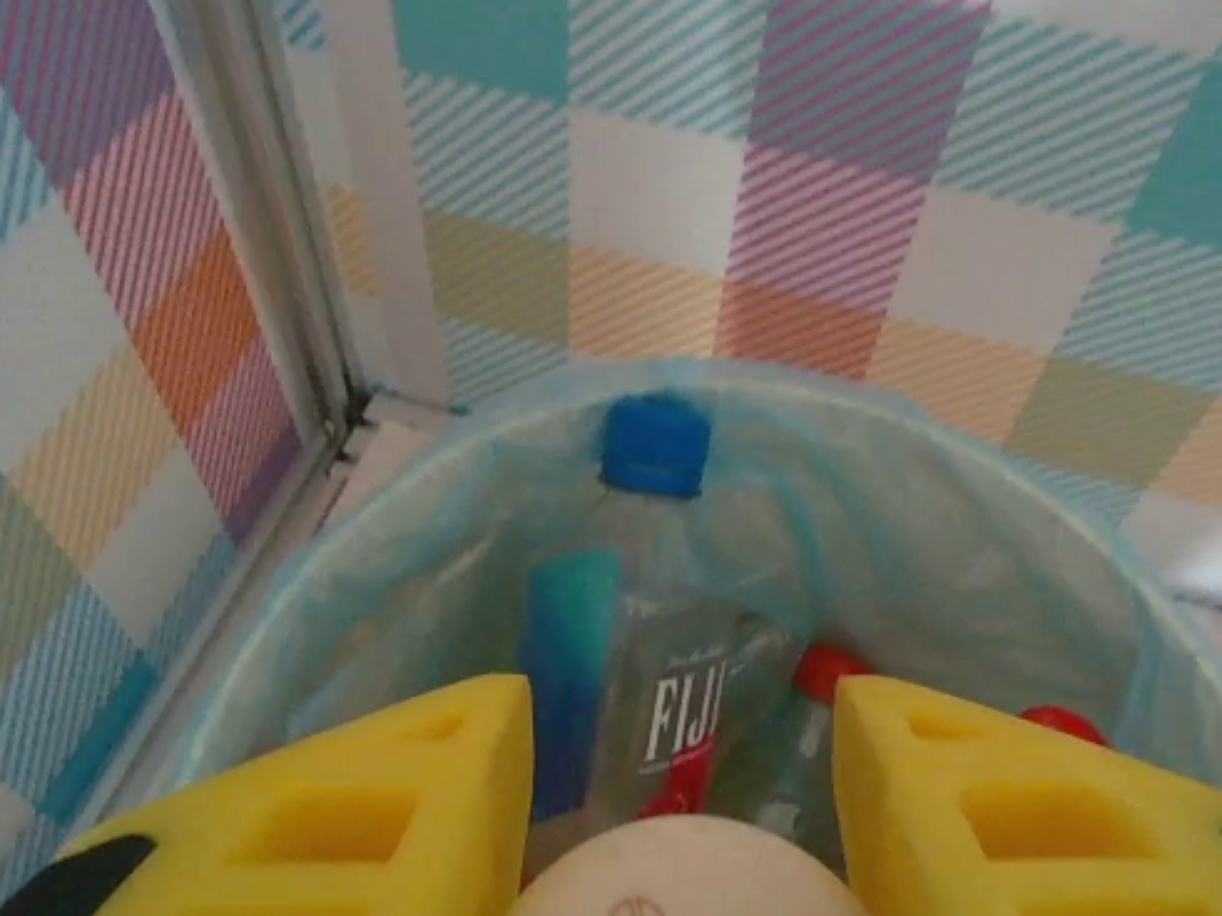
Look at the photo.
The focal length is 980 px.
Prompt: If someone looked at this image through the back of the sheet, on which side of the teal liner seen at column 718, row 387 would they see the metal frame post seen at column 220, row 135, left or right?
Response: right

Prompt: Turn the picture upside down. Is the metal frame post seen at column 220, row 135 now to the right or left of the blue cap seen at column 650, row 446?
Response: right

Prompt: Suppose the image is rotated 180 degrees. Which of the blue cap seen at column 650, row 446 or the metal frame post seen at column 220, row 135 would end up nearer the bottom edge?
Response: the metal frame post

Prompt: Would the blue cap seen at column 650, row 446 need a longer hook than the metal frame post seen at column 220, row 135 to pull it in to the camera?
Response: no

